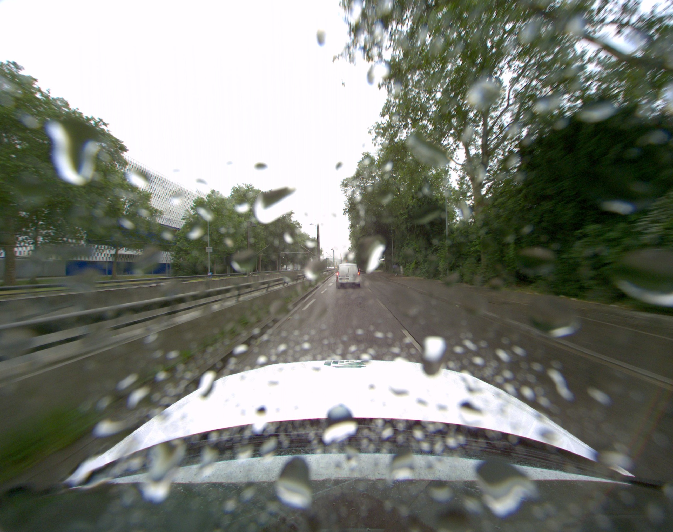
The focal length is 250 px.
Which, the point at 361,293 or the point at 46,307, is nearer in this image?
the point at 46,307

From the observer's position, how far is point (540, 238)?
11418mm

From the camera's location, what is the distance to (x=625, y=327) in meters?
5.76

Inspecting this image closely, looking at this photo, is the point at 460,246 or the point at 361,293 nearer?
the point at 361,293

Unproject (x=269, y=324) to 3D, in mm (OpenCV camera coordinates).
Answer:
(-1841, 1533, 6494)

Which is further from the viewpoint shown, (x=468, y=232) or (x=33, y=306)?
(x=468, y=232)

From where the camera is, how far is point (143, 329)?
3.33 meters

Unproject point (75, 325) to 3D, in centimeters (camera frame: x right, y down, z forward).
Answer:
(-1012, 230, 960)

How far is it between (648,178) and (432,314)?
757 centimetres

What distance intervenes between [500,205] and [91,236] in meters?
53.0

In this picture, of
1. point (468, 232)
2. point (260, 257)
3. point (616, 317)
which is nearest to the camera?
point (616, 317)

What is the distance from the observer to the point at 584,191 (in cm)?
850

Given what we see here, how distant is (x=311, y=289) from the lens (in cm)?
1544

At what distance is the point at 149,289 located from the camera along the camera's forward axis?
1332 cm

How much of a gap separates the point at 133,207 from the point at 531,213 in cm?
5124

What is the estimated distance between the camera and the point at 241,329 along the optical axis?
5.40 m

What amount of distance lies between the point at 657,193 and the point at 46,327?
20.0m

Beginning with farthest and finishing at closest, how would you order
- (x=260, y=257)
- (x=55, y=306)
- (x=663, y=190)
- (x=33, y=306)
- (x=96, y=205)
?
(x=260, y=257)
(x=96, y=205)
(x=55, y=306)
(x=33, y=306)
(x=663, y=190)

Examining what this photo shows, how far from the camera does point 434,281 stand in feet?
69.5

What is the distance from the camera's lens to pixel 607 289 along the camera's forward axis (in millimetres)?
8652

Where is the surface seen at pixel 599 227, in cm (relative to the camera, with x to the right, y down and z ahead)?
(842, -117, 821)

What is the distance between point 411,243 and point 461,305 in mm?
30148

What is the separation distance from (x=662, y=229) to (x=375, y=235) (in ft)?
158
